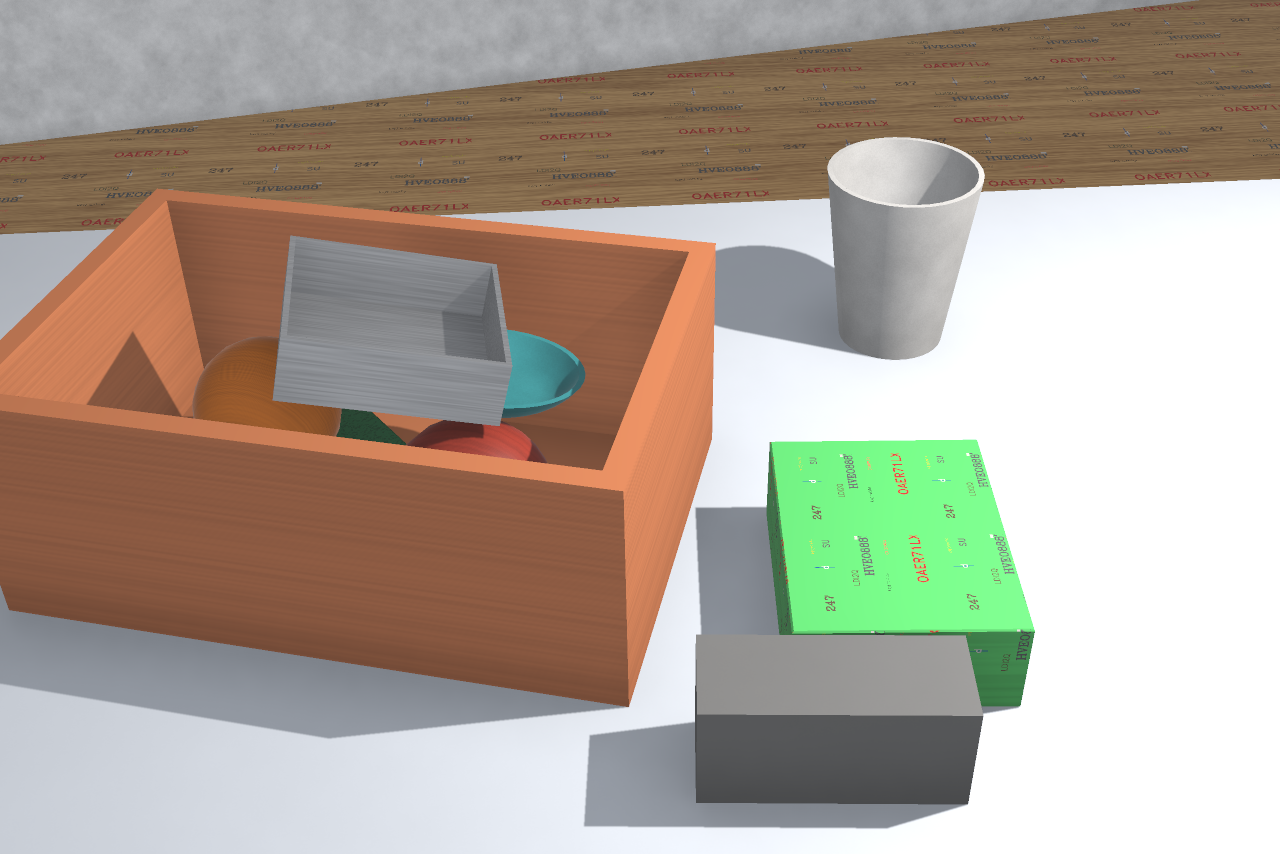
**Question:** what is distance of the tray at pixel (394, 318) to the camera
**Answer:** 28.8 in

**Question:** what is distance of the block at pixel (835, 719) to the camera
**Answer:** 23.0 in

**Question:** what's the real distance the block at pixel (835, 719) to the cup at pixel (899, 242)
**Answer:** 12.7 in

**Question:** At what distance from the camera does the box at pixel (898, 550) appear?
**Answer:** 26.3 in

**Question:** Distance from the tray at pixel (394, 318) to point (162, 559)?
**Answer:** 6.2 in

